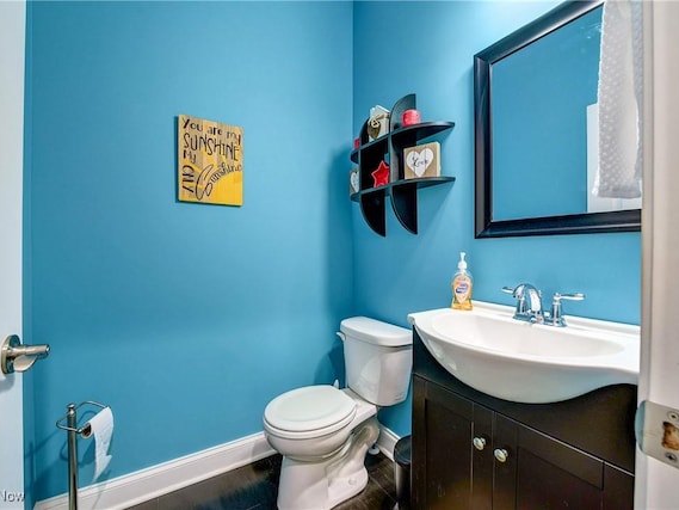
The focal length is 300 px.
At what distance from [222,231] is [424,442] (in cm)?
123

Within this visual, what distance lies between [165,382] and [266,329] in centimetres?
51

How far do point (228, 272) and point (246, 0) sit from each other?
1.37 metres

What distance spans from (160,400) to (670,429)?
5.37 feet

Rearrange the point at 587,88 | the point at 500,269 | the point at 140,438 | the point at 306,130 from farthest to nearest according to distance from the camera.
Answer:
the point at 306,130 > the point at 140,438 > the point at 500,269 > the point at 587,88

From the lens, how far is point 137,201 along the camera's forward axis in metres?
1.31

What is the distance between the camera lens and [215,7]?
1457mm

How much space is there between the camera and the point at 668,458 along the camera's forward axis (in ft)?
0.97

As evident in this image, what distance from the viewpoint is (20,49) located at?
59cm

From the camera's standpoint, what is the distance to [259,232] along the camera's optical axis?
1587mm

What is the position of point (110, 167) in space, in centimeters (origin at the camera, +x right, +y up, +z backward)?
(-95, 36, -126)

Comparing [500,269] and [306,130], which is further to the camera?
[306,130]

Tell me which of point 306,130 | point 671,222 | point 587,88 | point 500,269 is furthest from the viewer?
point 306,130

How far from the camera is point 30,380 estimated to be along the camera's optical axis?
1.13 m

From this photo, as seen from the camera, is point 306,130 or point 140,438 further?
point 306,130

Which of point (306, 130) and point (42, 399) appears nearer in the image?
point (42, 399)

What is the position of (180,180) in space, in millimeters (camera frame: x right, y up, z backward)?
(-723, 337, -1379)

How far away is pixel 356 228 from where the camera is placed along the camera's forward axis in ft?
6.14

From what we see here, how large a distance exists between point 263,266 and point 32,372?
0.96 m

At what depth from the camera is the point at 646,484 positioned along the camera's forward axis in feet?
1.02

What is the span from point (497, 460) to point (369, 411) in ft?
2.38

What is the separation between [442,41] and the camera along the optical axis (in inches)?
52.4

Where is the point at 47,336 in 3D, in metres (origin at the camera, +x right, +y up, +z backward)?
(-1.13, -0.31, -1.17)
